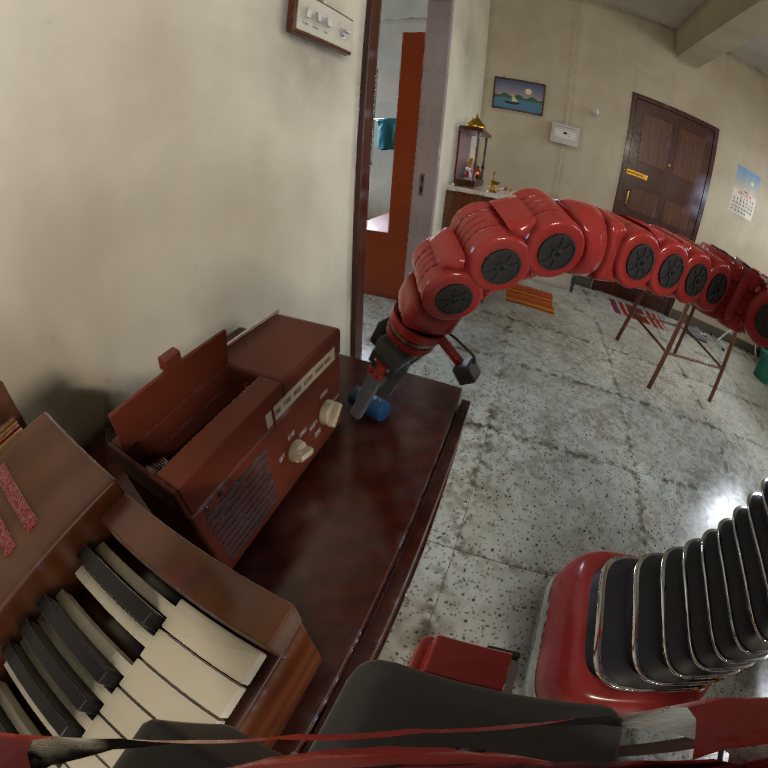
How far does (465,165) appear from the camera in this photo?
241.4cm

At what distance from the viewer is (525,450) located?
1.346 meters

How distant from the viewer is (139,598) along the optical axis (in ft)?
0.456

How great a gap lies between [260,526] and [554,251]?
1.375 feet

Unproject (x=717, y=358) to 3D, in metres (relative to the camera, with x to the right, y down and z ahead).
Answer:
(3.084, -0.236, 2.277)

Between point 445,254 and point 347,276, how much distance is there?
0.946 meters

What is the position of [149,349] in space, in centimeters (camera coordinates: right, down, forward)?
(-41.3, -6.1, 53.4)

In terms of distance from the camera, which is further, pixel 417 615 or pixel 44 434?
pixel 417 615

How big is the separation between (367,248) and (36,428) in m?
2.282

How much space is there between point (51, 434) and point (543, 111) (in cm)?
375.7

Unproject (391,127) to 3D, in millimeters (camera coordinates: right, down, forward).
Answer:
(74, -2528, 2894)

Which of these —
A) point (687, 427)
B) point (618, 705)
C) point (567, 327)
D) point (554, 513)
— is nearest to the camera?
point (618, 705)

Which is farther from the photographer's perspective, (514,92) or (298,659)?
(514,92)

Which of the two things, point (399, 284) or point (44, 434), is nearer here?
point (44, 434)

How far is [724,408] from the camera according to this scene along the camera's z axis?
1.664 meters

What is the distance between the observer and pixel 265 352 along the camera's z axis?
38.0 centimetres

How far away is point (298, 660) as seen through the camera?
0.609ft

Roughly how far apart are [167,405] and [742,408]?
316.9 cm

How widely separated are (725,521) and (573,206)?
773mm

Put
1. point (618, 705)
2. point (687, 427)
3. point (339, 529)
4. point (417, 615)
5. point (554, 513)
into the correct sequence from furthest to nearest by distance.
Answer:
point (687, 427)
point (554, 513)
point (417, 615)
point (618, 705)
point (339, 529)

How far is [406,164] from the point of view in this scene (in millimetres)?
1855

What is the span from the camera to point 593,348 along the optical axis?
210.2cm

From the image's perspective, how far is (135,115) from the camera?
33.2 cm
